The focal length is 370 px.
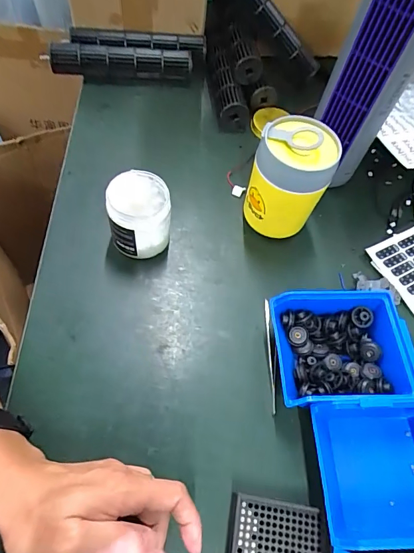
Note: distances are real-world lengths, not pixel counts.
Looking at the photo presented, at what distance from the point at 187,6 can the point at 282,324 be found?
67.1cm

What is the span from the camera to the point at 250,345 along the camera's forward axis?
0.44m

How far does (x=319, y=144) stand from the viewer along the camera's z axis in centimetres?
41.6

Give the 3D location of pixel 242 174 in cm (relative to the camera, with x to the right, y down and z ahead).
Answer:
(5.4, -15.5, 57.3)

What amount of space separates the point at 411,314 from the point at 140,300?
0.35 meters

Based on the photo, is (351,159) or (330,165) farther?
(351,159)

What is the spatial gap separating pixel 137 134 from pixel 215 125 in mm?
132

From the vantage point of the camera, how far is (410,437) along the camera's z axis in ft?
1.31

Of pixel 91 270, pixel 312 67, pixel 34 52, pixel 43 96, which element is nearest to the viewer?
pixel 91 270

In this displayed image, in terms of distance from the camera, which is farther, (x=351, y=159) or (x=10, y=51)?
(x=10, y=51)

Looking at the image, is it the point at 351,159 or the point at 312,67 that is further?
the point at 312,67

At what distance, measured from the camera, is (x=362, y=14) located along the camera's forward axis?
419 mm

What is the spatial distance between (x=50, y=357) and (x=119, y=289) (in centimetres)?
11.0

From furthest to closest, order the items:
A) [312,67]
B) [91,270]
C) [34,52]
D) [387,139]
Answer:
[34,52] > [312,67] > [387,139] > [91,270]

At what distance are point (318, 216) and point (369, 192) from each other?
10.1 cm

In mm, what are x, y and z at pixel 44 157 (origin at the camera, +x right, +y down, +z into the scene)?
(-385, -281, 890)

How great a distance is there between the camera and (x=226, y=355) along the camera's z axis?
1.405 feet

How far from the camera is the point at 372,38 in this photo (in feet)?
1.37

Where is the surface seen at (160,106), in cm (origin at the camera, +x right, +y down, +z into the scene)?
(-7.9, -28.7, 64.0)

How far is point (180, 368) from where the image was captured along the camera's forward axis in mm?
418

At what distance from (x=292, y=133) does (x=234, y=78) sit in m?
0.26

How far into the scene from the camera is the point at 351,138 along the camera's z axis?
1.651 ft

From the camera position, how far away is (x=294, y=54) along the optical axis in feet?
2.18
